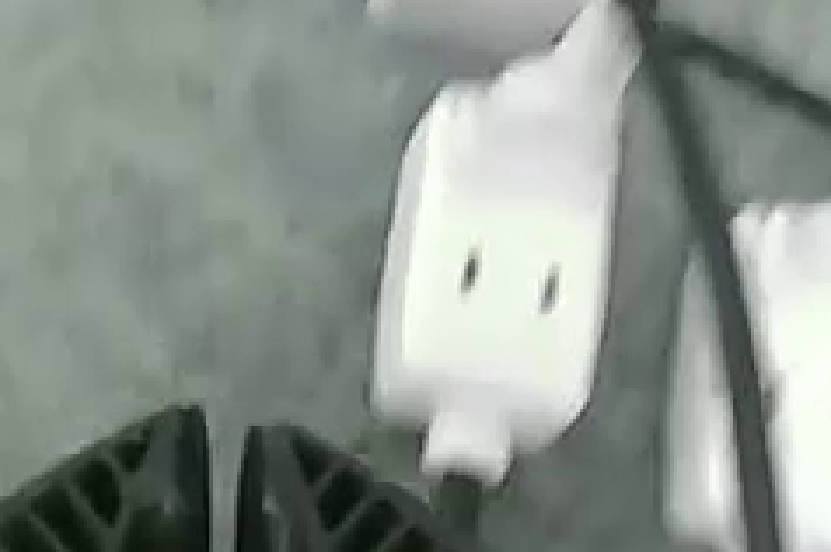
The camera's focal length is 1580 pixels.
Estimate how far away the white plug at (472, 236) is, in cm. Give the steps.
Physical span ≈ 3.2 cm
Edges: (392, 226), (610, 254)
Span in pixels = √((610 − 392)² + (254 − 226)²) = 220 px
Distance from the camera = focal length × physical span ÷ span in pixels = 1580 × 3.2 ÷ 220 = 23.0 cm
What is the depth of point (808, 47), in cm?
28.4
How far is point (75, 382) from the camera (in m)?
0.226
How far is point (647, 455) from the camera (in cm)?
24.0
